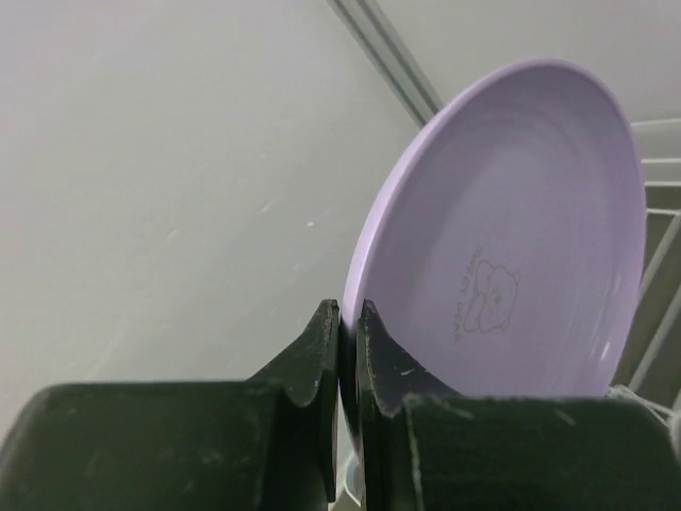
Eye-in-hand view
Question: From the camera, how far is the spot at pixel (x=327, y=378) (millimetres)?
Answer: The depth is 81 millimetres.

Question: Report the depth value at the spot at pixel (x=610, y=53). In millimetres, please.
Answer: That's 365 millimetres.

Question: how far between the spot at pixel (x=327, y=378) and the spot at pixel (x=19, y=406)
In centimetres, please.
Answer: Around 41.4 centimetres, point to point.

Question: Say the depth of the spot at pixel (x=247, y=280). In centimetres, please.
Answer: About 45.8 centimetres.

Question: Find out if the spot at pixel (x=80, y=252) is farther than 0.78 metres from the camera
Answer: No

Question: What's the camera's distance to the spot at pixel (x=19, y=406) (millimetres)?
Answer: About 362 millimetres.

